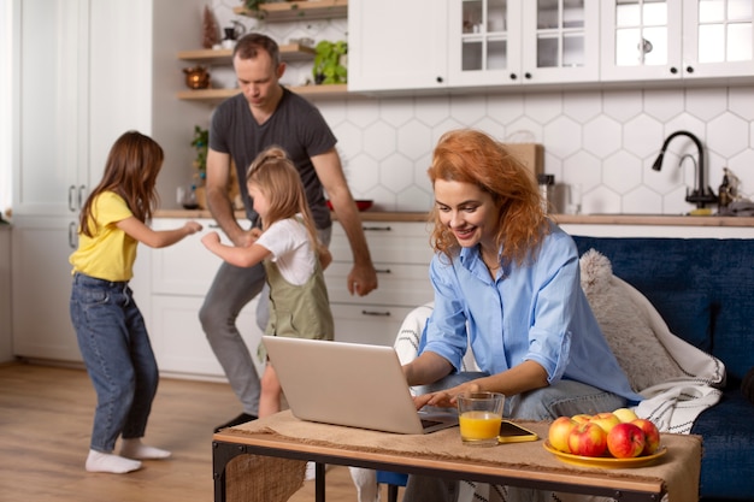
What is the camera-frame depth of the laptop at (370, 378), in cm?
181.1
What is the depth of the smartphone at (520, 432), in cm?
177.5
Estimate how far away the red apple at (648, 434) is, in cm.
162.4
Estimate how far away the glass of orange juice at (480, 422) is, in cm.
171.4
